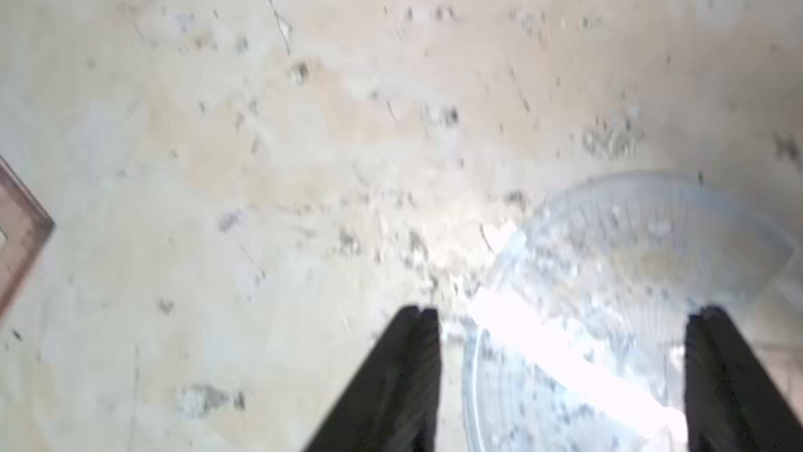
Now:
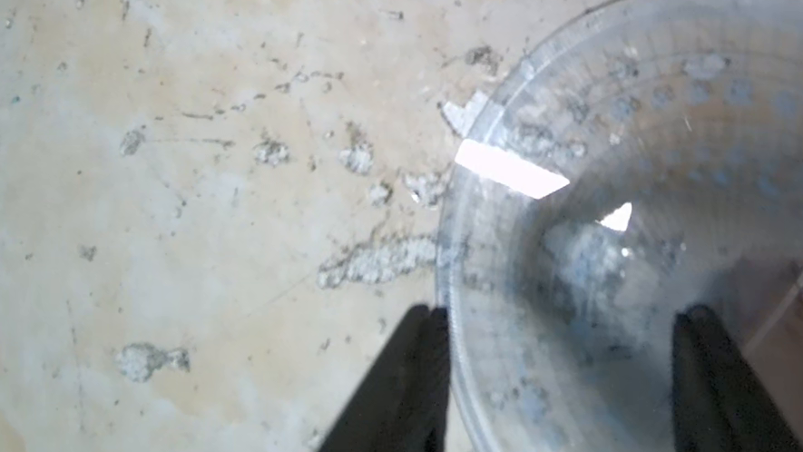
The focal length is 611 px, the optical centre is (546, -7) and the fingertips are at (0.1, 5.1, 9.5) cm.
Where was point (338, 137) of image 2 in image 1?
[401, 240]
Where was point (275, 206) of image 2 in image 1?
[342, 285]
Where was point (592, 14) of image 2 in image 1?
[592, 183]
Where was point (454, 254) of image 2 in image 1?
[477, 333]
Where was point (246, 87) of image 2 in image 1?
[333, 194]
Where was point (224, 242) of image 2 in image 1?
[294, 309]
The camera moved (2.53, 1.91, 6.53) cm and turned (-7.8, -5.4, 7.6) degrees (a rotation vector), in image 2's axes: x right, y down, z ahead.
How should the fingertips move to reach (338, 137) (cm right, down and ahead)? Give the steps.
Same point in image 1: (401, 240)
Lens distortion: small
With the camera's turn undone = (401, 240) rotated by (7.8, 5.4, -7.6) degrees = (492, 157)
Shift in x = 492 - 338 = 154 px
Pixels from centre = 492 - 546 = -54 px
Depth = (focal length * move right - pixels from centre * move ahead) / shift = (611 * 2.53 - (-54) * 6.53) / 154 = (1545.83 - (-352.62)) / 154 = 1898.45 / 154 = 12.3 cm
Right of the camera ~ -4.2 cm
Down from the camera ~ 2.7 cm
From the fingertips = (right, down, depth) - fingertips = (-4.2, 2.7, 12.3) - (0.1, 5.1, 9.5) = (-4.3, -2.4, 2.8) cm
Between the fingers? no
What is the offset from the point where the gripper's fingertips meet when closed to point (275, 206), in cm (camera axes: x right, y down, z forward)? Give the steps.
Same point in image 1: (342, 285)
Lens distortion: small
With the camera's turn undone = (342, 285) rotated by (7.8, 5.4, -7.6) degrees = (445, 202)
Shift in x = 445 - 275 = 170 px
Pixels from centre = 445 - 546 = -101 px
Depth = (focal length * move right - pixels from centre * move ahead) / shift = (611 * 2.53 - (-101) * 6.53) / 170 = (1545.83 - (-659.53)) / 170 = 2205.36 / 170 = 13.0 cm
Right of the camera ~ -5.8 cm
Down from the camera ~ 4.3 cm
From the fingertips = (right, down, depth) - fingertips = (-5.8, 4.3, 13.0) - (0.1, 5.1, 9.5) = (-5.9, -0.8, 3.5) cm
Between the fingers? no
